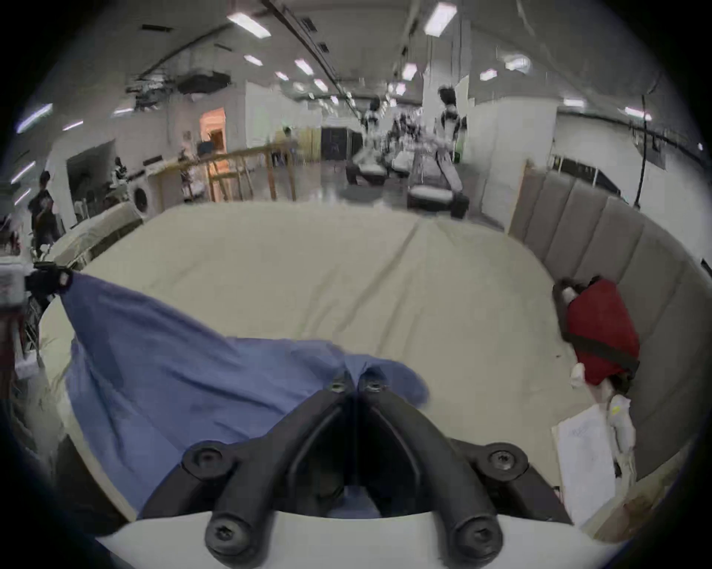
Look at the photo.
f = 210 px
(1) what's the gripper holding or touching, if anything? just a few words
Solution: the blue cloth, it looks like
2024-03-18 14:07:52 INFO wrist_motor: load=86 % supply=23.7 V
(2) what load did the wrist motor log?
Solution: the wrist motor logged a load of 86 %.
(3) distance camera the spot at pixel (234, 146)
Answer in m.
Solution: 5.04
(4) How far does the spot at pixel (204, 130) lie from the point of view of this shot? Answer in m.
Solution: 4.59
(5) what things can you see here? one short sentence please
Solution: there's a blue cloth on a bed with a pale cover, a grey padded headboard, a red and black item, some white paper, a wooden table and robots in the background.
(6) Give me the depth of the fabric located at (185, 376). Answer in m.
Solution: 0.19
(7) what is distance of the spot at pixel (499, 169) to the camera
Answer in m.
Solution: 2.07
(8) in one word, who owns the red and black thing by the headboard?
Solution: unknown
